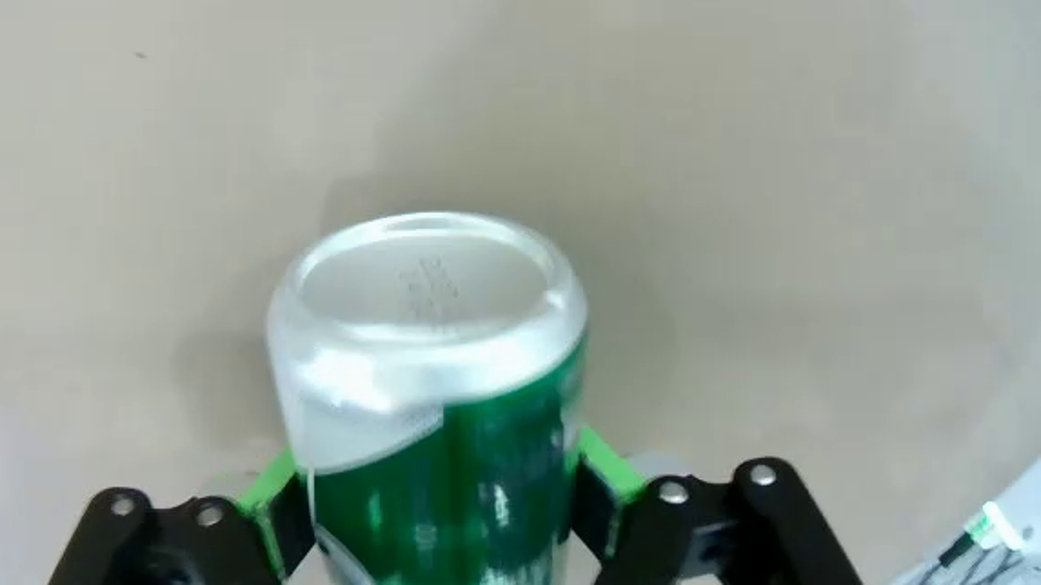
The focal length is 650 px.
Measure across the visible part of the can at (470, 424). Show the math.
True size: about 4.8 cm
Edge pixels: (286, 424), (578, 424)
Size in the image = 578 - 286 = 292 px
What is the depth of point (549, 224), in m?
0.136
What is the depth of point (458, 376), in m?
0.089
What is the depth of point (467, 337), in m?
0.091
